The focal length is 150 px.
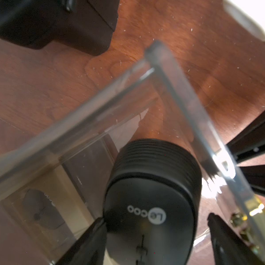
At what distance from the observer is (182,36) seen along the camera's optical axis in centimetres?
15.9

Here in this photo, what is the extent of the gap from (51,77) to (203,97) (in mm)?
191

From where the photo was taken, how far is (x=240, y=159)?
98 mm

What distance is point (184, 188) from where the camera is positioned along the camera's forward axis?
7.6cm

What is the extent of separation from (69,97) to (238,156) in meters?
0.201

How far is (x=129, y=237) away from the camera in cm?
8.9

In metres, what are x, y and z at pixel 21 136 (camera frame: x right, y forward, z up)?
(-0.152, 0.242, -0.006)

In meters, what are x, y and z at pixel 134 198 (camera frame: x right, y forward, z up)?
(0.002, 0.084, -0.035)

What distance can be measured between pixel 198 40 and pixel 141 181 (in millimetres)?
157

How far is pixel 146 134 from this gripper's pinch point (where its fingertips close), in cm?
11.4

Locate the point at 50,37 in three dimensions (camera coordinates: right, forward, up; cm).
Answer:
(-4.5, 9.6, 5.0)

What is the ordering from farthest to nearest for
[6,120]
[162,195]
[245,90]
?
1. [6,120]
2. [245,90]
3. [162,195]

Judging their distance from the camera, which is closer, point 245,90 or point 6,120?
point 245,90

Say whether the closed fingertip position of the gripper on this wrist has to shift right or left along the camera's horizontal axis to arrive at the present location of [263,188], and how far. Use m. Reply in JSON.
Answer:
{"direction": "right", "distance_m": 0.081}

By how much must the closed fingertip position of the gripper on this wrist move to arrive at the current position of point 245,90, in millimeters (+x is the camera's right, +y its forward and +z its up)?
(111, 59, 99)

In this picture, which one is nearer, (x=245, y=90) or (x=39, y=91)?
(x=245, y=90)

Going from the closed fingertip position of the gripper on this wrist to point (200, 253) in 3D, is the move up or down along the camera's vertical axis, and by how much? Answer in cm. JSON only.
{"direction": "down", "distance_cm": 12.4}

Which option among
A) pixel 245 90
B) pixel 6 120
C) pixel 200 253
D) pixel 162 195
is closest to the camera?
pixel 162 195

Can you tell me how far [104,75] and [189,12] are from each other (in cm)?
11.6

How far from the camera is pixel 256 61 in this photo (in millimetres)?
143

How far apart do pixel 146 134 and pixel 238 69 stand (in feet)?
0.425

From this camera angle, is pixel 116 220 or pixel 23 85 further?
pixel 23 85

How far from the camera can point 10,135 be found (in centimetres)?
24.6

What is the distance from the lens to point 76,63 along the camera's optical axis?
0.198 meters

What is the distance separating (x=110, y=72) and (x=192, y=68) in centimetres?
9.7

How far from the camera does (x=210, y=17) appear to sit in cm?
14.8

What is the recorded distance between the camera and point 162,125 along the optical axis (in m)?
0.186
